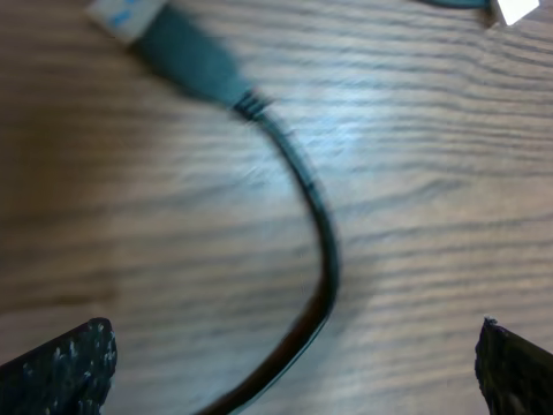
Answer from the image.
**Question:** am i right that pixel (411, 227) is further from camera than pixel (44, 248)
(Y/N)
**Answer:** Y

**Question:** Estimate the real-world distance between pixel (468, 123) and pixel (411, 227). (in mm)
**Answer:** About 42 mm, straight-line.

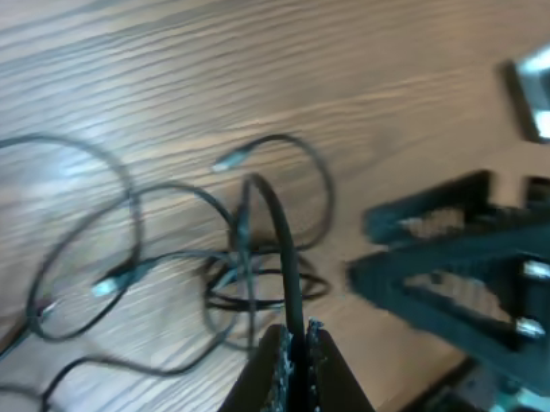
**Question:** am i right that pixel (12, 92) is further from camera than pixel (287, 159)
(Y/N)
**Answer:** N

**Question:** Estimate the real-world distance between pixel (423, 256) and pixel (12, 92). (in mm)
**Answer:** About 301 mm, straight-line.

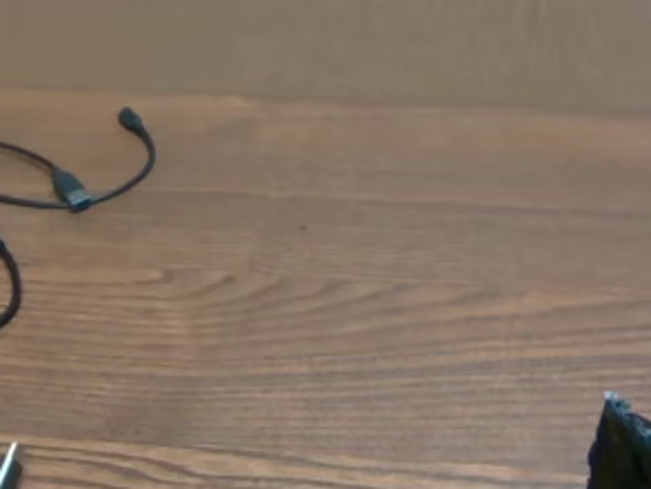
**Question:** am i right that pixel (323, 341) is further from camera than pixel (536, 281)
(Y/N)
**Answer:** N

**Question:** Estimate the real-world distance between pixel (352, 298) and pixel (241, 278). (in mm)
**Answer:** About 62 mm, straight-line.

